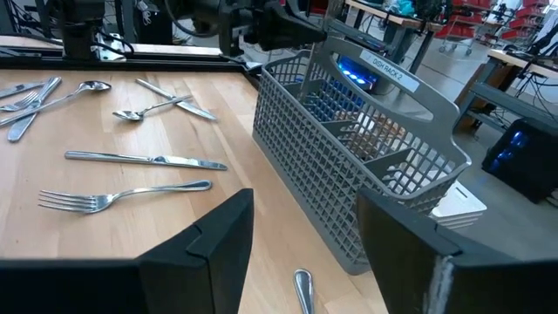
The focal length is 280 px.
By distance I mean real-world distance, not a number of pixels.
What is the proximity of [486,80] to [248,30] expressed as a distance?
3.156 m

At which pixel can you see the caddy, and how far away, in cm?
(366, 148), 37.4 cm

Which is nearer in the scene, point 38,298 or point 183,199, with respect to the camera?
point 38,298

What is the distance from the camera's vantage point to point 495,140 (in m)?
3.030

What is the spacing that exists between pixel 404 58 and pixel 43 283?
14.243 ft

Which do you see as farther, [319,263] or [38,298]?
[319,263]

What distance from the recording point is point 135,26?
237.0 centimetres

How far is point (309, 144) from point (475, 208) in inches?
56.96

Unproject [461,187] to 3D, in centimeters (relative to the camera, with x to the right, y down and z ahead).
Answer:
(100.8, 16.6, 154.8)

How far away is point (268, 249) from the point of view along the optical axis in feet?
1.097

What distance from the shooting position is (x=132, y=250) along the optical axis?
11.70 inches

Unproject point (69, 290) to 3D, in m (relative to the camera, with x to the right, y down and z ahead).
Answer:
(-0.025, 0.016, 0.034)

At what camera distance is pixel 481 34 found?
3.954m

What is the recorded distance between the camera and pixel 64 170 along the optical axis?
36.4 cm

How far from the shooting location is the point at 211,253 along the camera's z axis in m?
0.060

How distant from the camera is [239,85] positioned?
27.64 inches

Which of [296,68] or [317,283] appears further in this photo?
[296,68]

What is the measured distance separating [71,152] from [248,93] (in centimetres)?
38.2
